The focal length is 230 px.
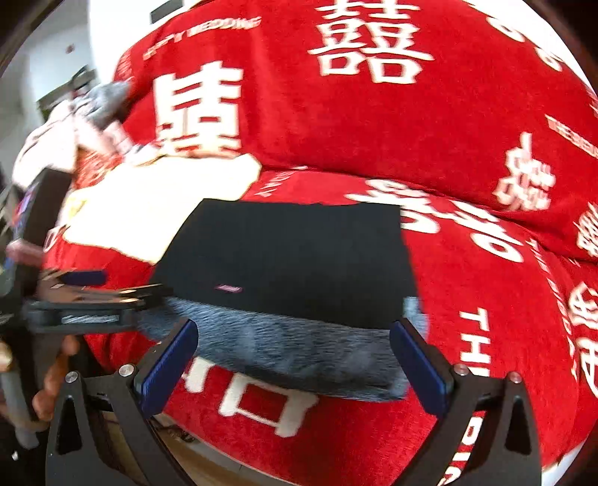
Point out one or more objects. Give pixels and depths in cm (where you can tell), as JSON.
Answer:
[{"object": "pants", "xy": [292, 258], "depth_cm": 22.3}, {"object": "patterned band", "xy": [292, 351]}]

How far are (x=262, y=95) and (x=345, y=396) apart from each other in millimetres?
591

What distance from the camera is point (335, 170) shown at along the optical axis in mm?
503

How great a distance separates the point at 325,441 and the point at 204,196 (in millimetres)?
470

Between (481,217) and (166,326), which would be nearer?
(166,326)

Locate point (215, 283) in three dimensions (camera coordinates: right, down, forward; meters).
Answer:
(-0.073, 0.027, 0.207)

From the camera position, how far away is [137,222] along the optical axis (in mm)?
407

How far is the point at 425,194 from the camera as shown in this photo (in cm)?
42.7

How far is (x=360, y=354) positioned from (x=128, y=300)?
0.17 meters

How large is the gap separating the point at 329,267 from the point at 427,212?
11.07 inches

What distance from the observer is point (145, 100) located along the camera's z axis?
20.79 inches

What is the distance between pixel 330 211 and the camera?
0.857 feet

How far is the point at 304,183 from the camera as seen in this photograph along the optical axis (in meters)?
0.46

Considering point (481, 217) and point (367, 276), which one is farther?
point (481, 217)

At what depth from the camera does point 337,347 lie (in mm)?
161

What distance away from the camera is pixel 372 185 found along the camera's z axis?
0.45 m

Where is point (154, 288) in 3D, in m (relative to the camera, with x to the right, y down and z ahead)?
(-0.118, 0.028, 0.169)

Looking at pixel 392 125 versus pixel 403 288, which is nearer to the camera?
pixel 403 288
